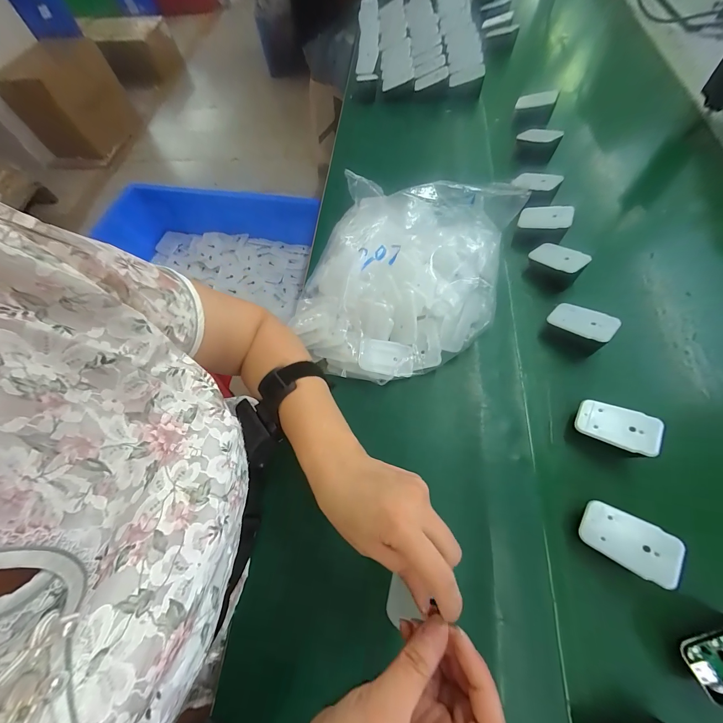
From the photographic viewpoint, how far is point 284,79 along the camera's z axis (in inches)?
63.81

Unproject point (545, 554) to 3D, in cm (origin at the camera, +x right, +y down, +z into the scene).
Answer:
(17.9, 18.7, 30.0)

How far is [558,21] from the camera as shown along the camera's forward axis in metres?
1.043

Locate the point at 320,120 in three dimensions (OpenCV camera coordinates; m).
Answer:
(-0.197, -1.154, 1.477)

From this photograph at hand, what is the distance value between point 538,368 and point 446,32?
80.4cm

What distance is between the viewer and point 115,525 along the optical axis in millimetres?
161

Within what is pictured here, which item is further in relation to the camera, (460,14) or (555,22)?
(555,22)

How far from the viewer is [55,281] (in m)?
0.159

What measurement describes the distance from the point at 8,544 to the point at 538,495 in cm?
38.6

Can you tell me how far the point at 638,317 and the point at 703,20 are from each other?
69.0 centimetres

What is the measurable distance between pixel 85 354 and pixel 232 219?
2.447 ft

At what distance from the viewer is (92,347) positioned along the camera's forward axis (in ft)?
0.561

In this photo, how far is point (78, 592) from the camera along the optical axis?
0.475ft

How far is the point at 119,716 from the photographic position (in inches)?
5.71

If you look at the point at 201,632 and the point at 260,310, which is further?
the point at 260,310

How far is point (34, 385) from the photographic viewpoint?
14.7cm

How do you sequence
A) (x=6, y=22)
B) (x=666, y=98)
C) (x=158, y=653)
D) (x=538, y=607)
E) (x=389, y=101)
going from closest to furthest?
(x=158, y=653) < (x=538, y=607) < (x=389, y=101) < (x=666, y=98) < (x=6, y=22)

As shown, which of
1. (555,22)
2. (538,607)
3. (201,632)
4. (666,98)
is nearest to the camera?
(201,632)

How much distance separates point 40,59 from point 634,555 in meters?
2.505

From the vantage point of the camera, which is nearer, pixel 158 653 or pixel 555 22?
pixel 158 653

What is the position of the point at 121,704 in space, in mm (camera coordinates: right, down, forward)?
(-114, 163, 147)

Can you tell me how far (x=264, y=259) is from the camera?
78.6cm

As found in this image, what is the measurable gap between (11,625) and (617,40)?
1386 mm
